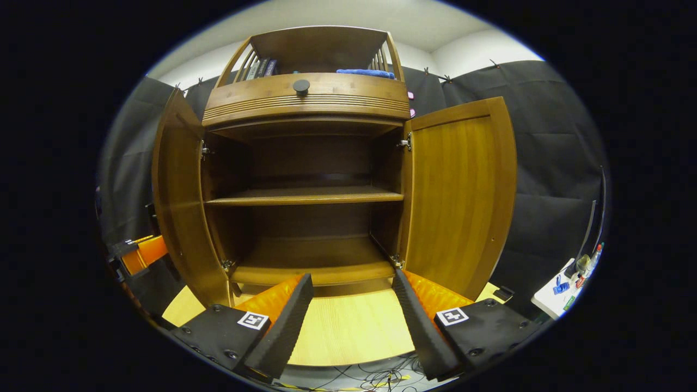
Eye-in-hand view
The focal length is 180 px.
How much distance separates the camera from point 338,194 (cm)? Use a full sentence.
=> In camera coordinates, point 338,194 has a depth of 51.2cm.
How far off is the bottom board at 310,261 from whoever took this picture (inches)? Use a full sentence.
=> From the viewpoint of this photo, the bottom board at 310,261 is 25.2in away.
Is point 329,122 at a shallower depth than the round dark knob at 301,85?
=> No.
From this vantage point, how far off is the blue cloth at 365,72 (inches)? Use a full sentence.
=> The range from the camera to the blue cloth at 365,72 is 15.8in.
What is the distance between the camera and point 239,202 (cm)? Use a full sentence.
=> The depth of point 239,202 is 39.0cm.
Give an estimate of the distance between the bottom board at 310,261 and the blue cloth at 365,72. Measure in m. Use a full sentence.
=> The distance separating the bottom board at 310,261 and the blue cloth at 365,72 is roughly 0.792m.
